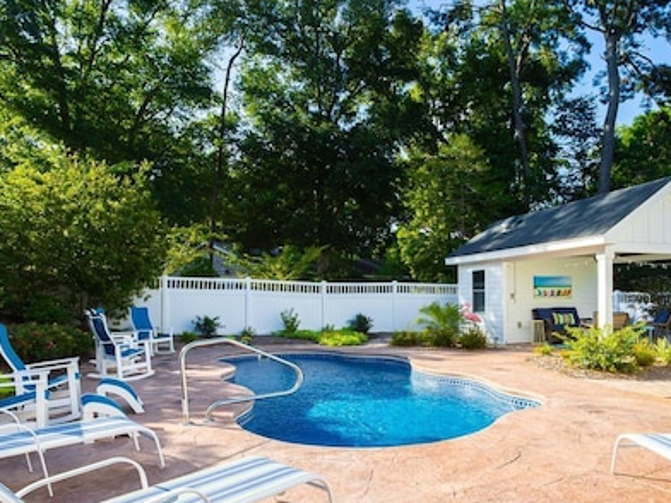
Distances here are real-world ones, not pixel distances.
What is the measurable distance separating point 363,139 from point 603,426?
2066cm

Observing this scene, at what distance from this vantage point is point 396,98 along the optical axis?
2702cm

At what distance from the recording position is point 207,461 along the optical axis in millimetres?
4422

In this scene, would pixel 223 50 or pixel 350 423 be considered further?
pixel 223 50

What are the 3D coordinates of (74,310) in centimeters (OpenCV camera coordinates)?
(-625, 149, 1307)

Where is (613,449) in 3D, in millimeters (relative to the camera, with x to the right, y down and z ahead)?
(2418, 1717, 4074)

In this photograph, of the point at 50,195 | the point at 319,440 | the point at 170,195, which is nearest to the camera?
the point at 319,440

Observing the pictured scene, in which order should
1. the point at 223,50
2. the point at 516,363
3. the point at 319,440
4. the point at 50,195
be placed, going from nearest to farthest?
the point at 319,440 → the point at 516,363 → the point at 50,195 → the point at 223,50

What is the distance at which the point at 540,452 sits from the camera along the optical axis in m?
4.22

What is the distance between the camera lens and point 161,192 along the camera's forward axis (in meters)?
22.7

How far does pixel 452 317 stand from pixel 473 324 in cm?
92

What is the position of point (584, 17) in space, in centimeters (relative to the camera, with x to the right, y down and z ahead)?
(1091, -1013, 2214)

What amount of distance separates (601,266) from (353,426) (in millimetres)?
6745

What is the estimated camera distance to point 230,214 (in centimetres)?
2609

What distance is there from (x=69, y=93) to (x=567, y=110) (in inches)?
879

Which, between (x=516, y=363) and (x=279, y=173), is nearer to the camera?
(x=516, y=363)

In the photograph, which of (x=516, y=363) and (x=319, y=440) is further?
(x=516, y=363)

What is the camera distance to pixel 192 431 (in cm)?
533

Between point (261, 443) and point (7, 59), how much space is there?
2110 centimetres

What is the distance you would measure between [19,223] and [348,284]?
9074mm

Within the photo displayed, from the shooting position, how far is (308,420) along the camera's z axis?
6.90 meters

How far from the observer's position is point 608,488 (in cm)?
338

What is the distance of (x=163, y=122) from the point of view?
25.8m
